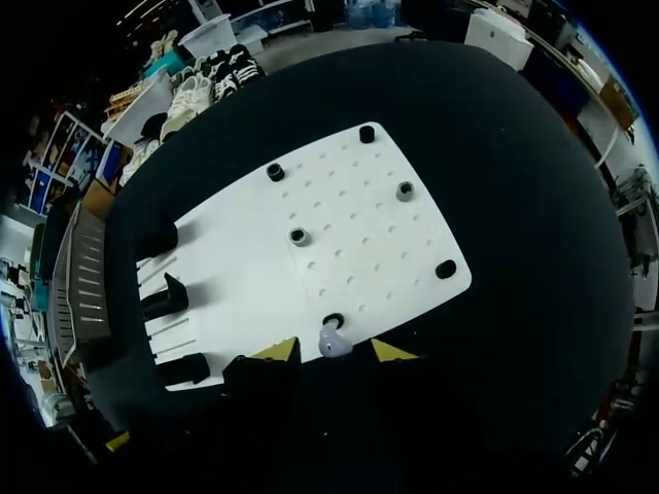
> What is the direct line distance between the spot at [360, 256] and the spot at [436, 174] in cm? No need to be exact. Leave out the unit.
10
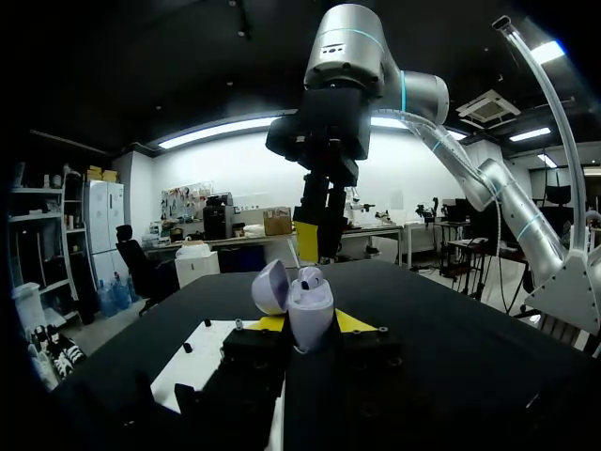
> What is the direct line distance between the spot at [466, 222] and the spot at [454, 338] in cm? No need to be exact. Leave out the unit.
284
